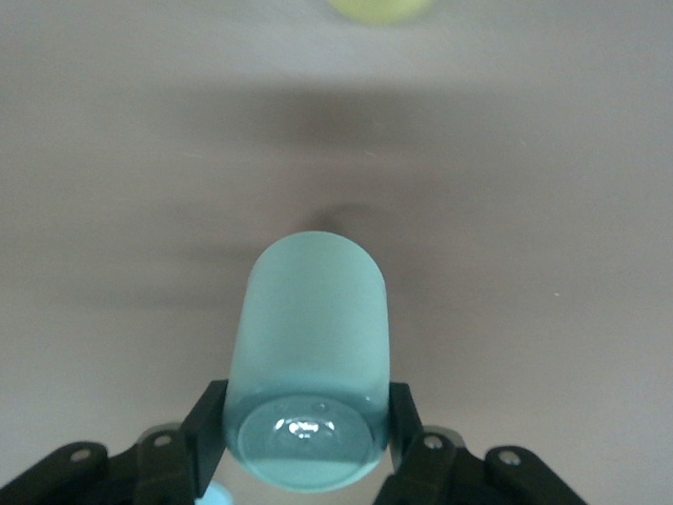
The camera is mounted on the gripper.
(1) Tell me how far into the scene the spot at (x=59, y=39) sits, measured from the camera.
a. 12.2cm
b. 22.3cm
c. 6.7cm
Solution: b
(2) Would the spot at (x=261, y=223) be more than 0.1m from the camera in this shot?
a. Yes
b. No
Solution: a
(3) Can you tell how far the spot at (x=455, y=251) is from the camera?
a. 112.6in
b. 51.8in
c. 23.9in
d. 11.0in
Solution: d
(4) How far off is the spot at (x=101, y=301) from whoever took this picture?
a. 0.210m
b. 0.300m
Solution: b
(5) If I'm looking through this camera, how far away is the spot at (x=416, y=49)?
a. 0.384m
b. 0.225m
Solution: b
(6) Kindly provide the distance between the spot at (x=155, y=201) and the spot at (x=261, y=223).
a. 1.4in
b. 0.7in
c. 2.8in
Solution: c
